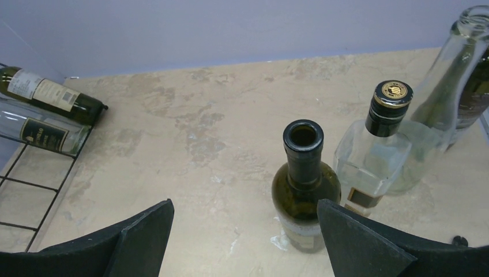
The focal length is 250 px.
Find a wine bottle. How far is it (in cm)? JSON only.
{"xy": [306, 183], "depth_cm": 22.3}
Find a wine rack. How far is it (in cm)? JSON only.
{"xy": [15, 181], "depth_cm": 62.9}
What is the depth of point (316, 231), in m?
0.272
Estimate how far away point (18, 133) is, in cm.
54.1
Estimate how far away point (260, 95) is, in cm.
61.0
